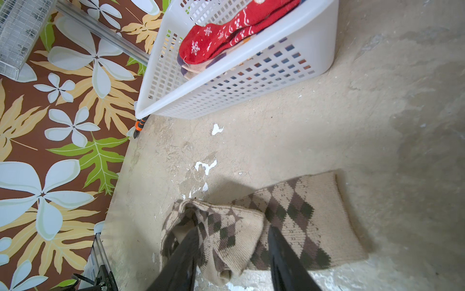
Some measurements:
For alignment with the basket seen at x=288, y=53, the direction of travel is right.
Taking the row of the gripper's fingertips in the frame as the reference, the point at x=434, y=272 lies below it.
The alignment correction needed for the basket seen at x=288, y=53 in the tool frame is 0.049 meters to the right and 0.091 meters up.
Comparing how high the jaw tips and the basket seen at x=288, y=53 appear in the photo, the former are lower.
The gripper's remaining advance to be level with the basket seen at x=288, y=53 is 0.100 meters.
